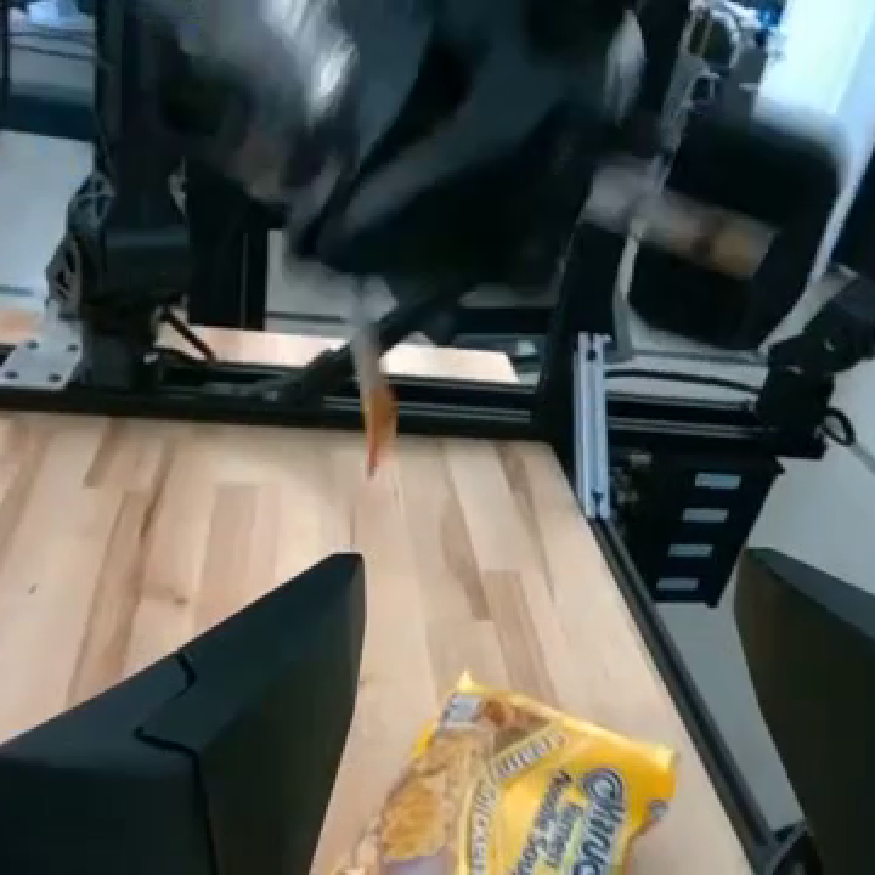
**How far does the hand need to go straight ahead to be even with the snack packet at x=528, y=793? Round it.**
18 centimetres

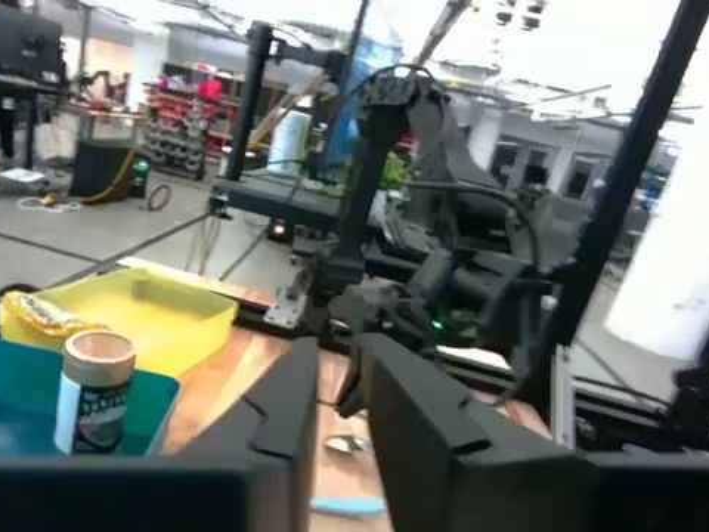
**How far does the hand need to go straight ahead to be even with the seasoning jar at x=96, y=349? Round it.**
26 centimetres

